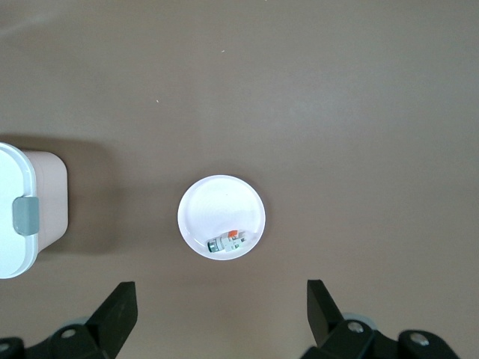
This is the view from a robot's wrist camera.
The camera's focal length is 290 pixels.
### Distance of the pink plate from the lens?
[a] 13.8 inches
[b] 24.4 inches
[b] 24.4 inches

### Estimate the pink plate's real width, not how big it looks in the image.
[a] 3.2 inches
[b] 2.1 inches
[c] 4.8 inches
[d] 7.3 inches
[d] 7.3 inches

